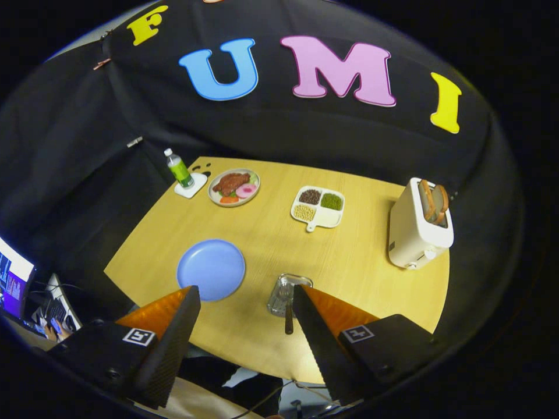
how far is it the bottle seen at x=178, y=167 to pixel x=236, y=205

0.292m.

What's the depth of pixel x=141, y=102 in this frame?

0.616m.

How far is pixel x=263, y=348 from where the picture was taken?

0.325m.

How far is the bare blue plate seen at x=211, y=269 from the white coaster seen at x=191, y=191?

0.405m.

